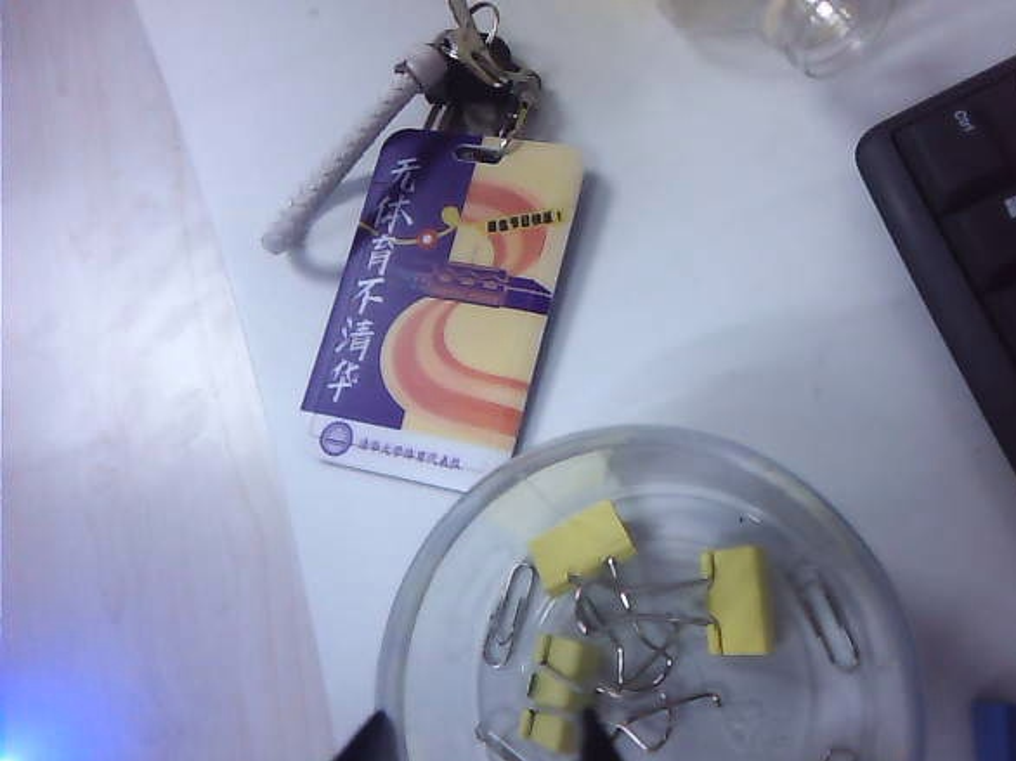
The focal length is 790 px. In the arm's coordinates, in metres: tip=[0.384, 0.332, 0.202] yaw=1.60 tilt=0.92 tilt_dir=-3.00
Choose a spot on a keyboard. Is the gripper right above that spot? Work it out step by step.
Keyboard: pixel (989, 177)
Spot straight below the gripper: (600, 715)
Gap right in the image ≈ 0.102 m
Gap up in the image ≈ 0.131 m
Image right, in the arm's axes = (cos(yaw), sin(yaw)) = (cos(1.60), sin(1.60)) = (-0.029, 1.000)
Image up, in the arm's axes = (-sin(yaw), cos(yaw)) = (-1.000, -0.029)
Move = gap right × image right + gap up × image up = 0.102 × (-0.029, 1.000) + 0.131 × (-1.000, -0.029) = (-0.134, 0.098) m
New position = tip + move = (0.384, 0.332) + (-0.134, 0.098) = (0.250, 0.430) m
Distance to move = √((-0.134)² + 0.098²) = 0.166 m
Lined up (within 0.02 m)? 0.166 ≥ 0.02, so no
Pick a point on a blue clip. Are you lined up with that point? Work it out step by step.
Blue clip: pixel (1015, 735)
Spot straight below the gripper: (600, 715)
Gap right in the image ≈ 0.094 m
Gap up in the image ≈ -0.002 m
Image right, in the arm's axes = (cos(yaw), sin(yaw)) = (cos(1.60), sin(1.60)) = (-0.029, 1.000)
Image up, in the arm's axes = (-sin(yaw), cos(yaw)) = (-1.000, -0.029)
Move = gap right × image right + gap up × image up = 0.094 × (-0.029, 1.000) + (-0.002) × (-1.000, -0.029) = (-0.001, 0.094) m
New position = tip + move = (0.384, 0.332) + (-0.001, 0.094) = (0.383, 0.426) m
Distance to move = √((-0.001)² + 0.094²) = 0.094 m
Lined up (within 0.02 m)? 0.094 ≥ 0.02, so no
